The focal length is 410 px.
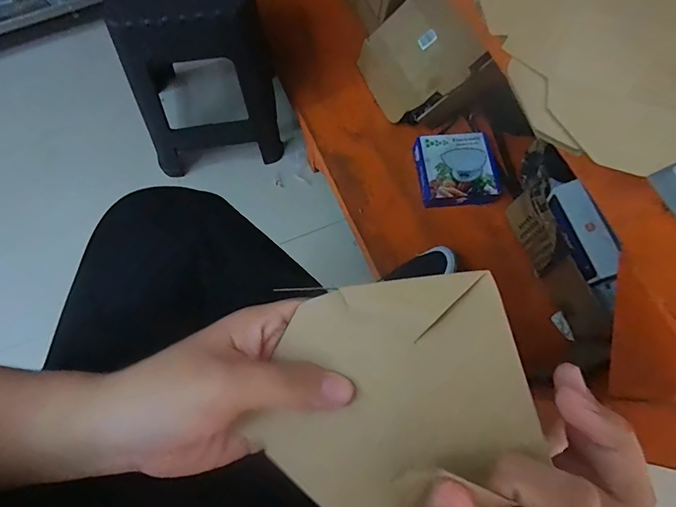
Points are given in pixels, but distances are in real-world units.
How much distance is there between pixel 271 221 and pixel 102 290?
0.875m

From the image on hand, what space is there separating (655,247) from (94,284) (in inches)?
19.08

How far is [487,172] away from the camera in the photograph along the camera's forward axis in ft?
3.268

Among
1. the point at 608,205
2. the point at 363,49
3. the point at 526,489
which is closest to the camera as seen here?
the point at 526,489

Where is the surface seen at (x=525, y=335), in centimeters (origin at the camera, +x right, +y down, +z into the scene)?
(41.9, 18.6, 96.9)

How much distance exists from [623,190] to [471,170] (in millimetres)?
707

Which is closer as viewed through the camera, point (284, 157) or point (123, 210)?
point (123, 210)

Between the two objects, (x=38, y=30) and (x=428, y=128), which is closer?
(x=428, y=128)

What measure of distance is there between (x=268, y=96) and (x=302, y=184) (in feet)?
0.891

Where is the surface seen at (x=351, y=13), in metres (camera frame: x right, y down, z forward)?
(0.034, -0.661, 1.129)

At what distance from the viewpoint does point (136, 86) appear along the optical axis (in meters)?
0.940

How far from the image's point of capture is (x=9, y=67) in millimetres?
1427

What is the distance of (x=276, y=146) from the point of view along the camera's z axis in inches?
47.70

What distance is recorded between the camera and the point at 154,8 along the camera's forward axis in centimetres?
76.6

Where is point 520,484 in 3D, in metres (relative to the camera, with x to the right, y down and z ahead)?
(0.062, 0.080, 0.148)

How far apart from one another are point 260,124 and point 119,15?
0.428m

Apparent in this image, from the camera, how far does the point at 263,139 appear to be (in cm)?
115.0

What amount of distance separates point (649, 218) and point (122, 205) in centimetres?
45.0

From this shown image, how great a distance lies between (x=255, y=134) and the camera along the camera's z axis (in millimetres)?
1109

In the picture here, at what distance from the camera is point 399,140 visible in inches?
41.57

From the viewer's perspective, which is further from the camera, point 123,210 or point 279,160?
point 279,160

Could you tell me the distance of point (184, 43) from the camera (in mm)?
840

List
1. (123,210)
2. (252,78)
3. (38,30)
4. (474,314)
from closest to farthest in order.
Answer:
(474,314)
(123,210)
(252,78)
(38,30)
